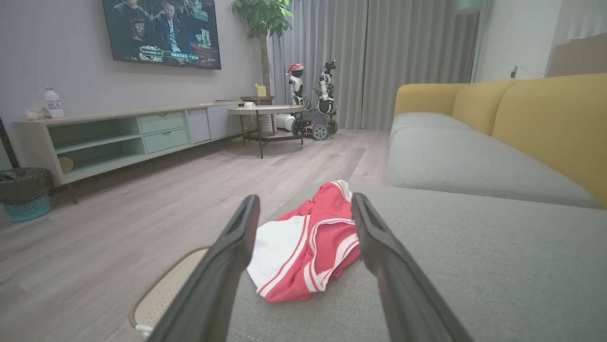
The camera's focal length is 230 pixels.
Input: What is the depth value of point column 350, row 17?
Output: Roughly 338.3 cm.
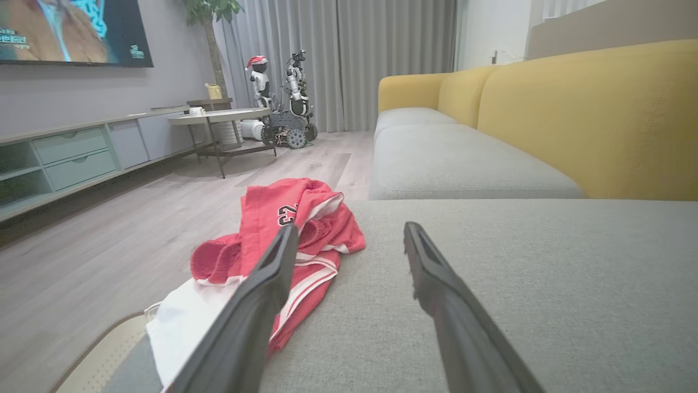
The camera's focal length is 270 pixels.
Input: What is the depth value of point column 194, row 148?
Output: Roughly 246.5 cm.
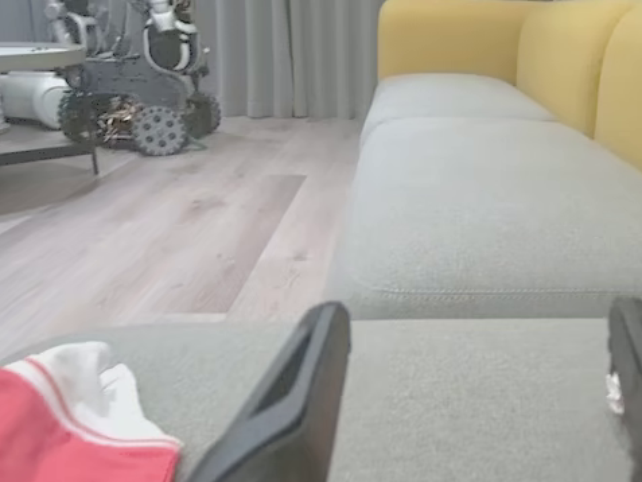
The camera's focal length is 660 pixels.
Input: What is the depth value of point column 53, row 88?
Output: Roughly 331.8 cm.
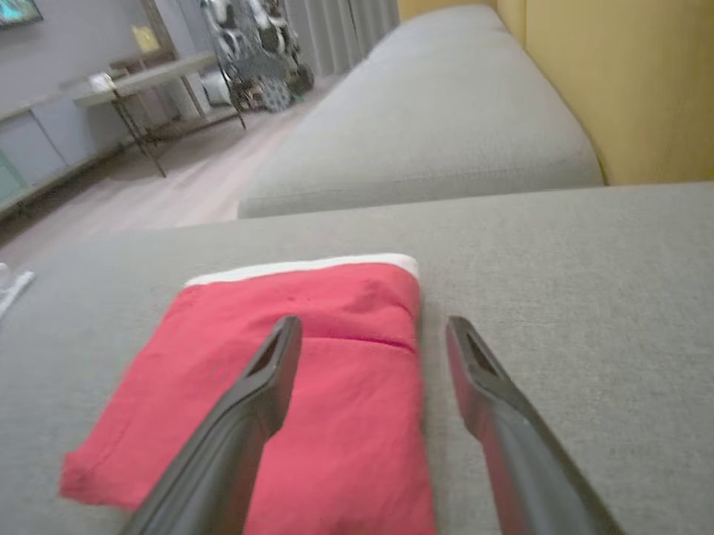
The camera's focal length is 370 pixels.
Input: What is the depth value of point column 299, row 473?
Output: Roughly 13.2 cm.
